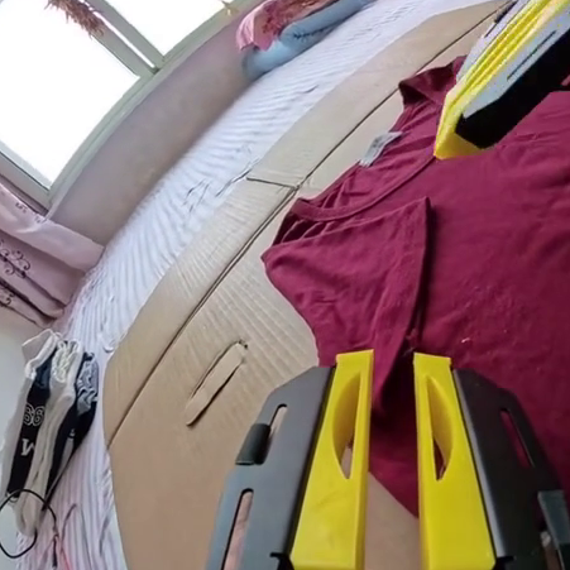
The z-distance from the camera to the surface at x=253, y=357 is 459 millimeters.
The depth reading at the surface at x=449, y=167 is 396 millimeters.
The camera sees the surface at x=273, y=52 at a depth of 2204 millimeters.
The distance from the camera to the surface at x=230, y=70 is 2657 millimeters.
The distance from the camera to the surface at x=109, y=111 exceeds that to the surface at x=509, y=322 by 2376 millimeters.
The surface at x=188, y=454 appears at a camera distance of 445 millimeters.
